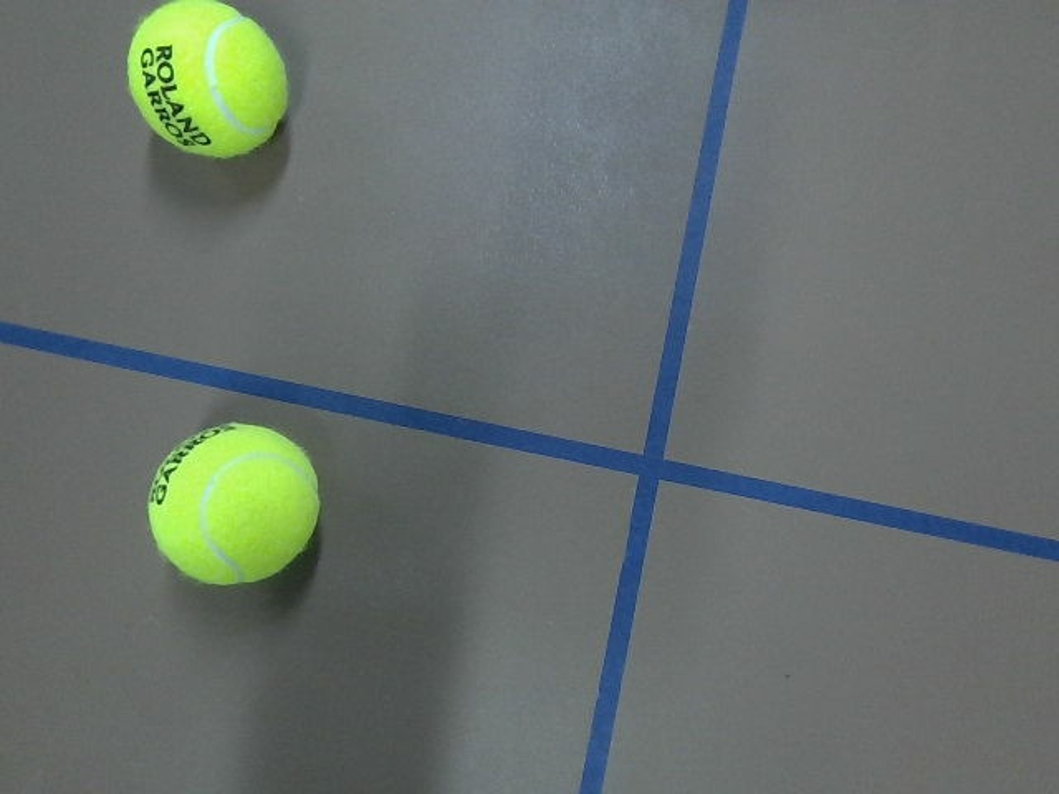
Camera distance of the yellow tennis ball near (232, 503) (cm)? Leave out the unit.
30.2
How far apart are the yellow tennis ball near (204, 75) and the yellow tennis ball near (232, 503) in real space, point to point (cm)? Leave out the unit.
18.3
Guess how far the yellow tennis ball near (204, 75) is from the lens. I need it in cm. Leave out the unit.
32.6
